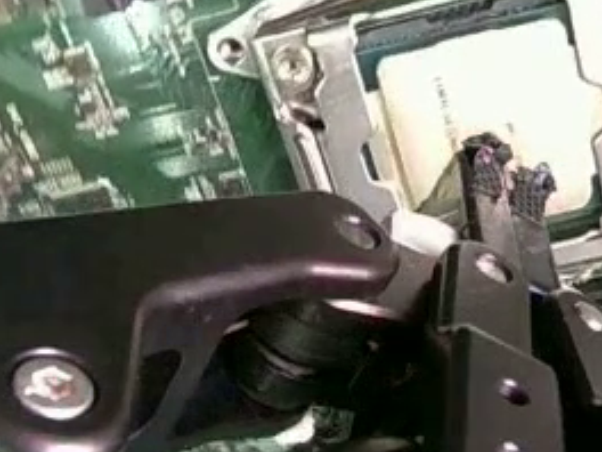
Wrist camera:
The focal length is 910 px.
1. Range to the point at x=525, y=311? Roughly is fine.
0.12 meters
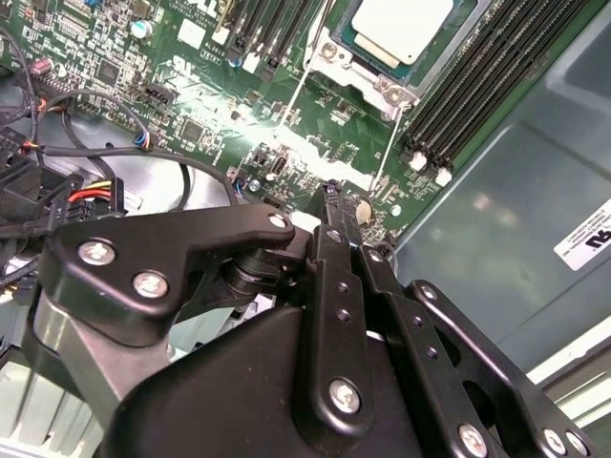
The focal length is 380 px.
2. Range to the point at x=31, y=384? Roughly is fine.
0.40 meters
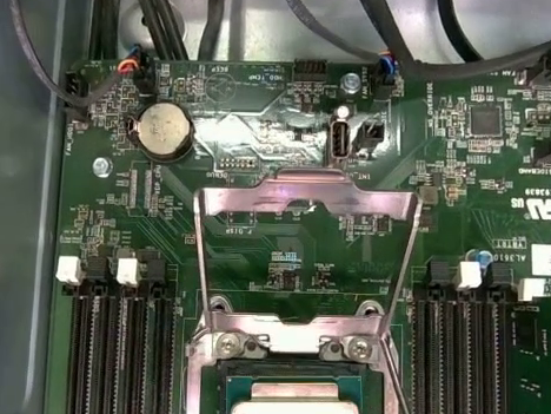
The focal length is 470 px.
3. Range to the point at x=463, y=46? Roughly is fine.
0.19 meters
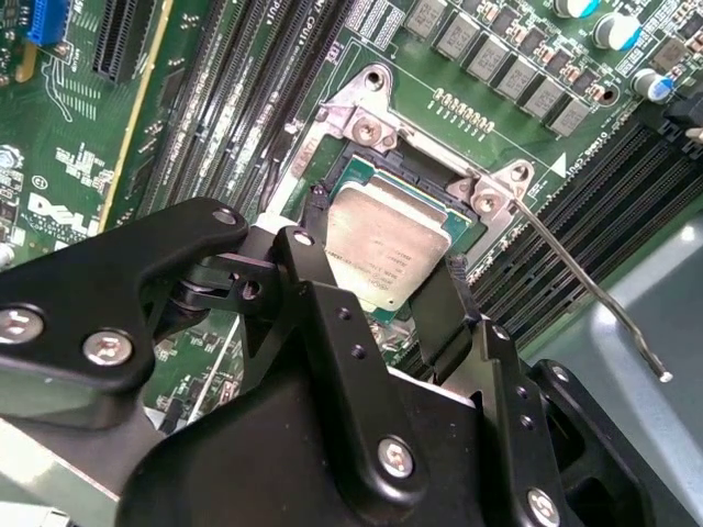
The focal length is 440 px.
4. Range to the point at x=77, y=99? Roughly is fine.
0.13 meters
